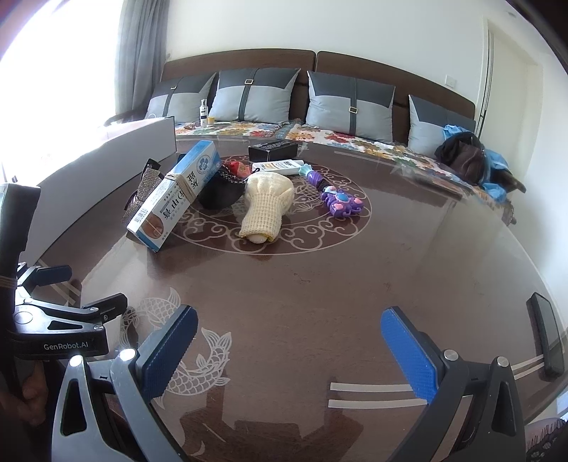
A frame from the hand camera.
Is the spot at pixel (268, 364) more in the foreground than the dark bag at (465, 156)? Yep
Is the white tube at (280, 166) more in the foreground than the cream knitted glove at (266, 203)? Nope
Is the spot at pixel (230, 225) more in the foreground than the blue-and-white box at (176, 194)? Nope
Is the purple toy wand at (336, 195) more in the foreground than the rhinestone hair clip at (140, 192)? Nope
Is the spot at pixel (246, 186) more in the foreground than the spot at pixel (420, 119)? Yep
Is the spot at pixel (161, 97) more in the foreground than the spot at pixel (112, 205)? Nope
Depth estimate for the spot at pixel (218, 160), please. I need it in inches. Depth: 10.1 in.
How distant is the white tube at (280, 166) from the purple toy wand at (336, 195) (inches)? That's roughly 5.5 in.
